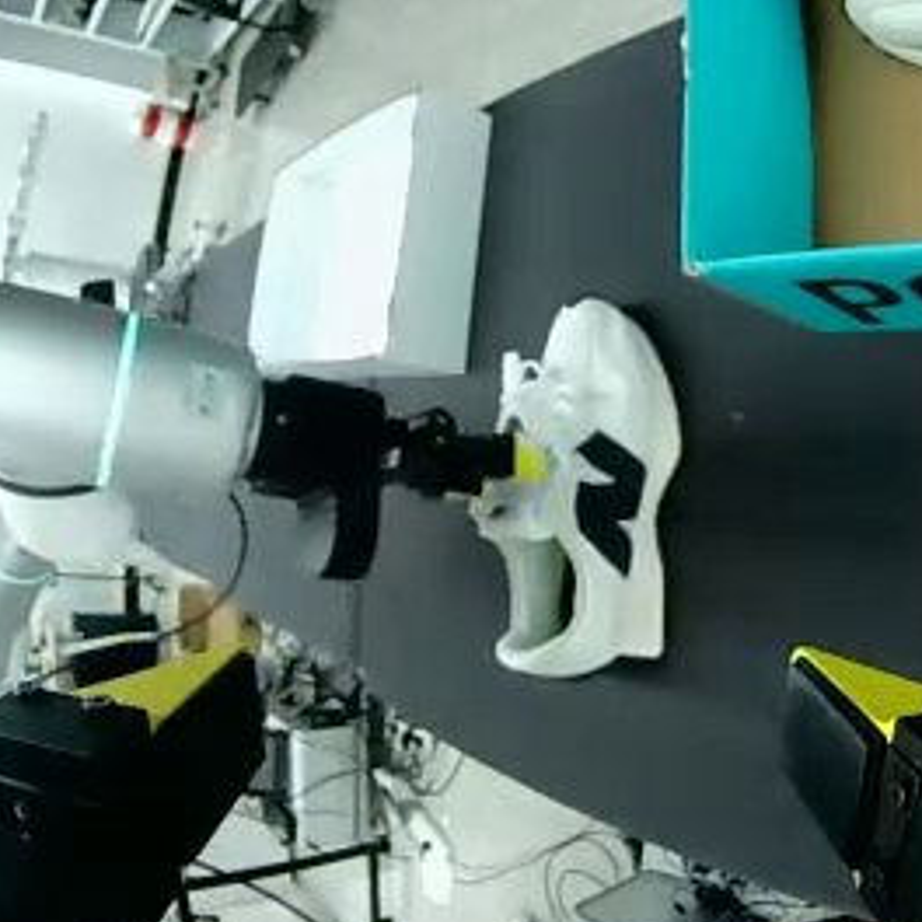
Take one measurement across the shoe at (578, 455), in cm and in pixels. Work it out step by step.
Real span ≈ 28.3 cm
Edges: (558, 674), (592, 302)
Span in pixels = √((592 - 558)² + (674 - 302)²) = 374 px
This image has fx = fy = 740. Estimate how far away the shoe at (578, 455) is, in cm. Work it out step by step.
Depth = focal length · real span / span in pixels = 740 · 28.3 / 374 = 56.0 cm
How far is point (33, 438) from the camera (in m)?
0.314
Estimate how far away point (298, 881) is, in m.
2.564
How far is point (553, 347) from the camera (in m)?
0.585
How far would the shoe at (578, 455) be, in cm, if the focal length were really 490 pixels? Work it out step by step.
Depth = focal length · real span / span in pixels = 490 · 28.3 / 374 = 37.1 cm
